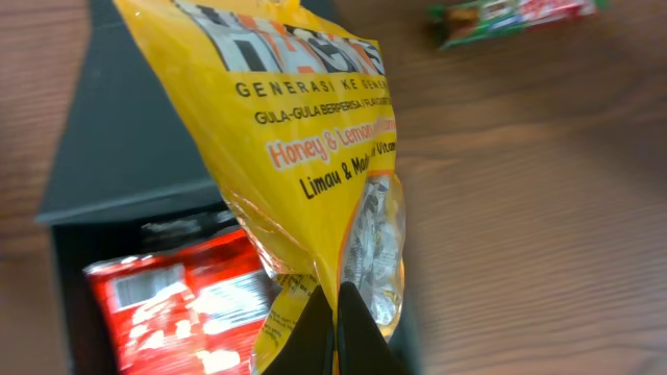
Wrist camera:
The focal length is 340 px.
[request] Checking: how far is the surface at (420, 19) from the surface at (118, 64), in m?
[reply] 0.246 meters
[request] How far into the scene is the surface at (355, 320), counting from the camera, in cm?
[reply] 7.0 centimeters
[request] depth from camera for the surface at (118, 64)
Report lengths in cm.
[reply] 25.8 centimeters
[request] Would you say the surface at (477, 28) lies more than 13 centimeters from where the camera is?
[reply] Yes
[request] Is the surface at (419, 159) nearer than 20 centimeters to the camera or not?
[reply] No
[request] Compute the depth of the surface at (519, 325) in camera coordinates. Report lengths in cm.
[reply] 26.2 centimeters
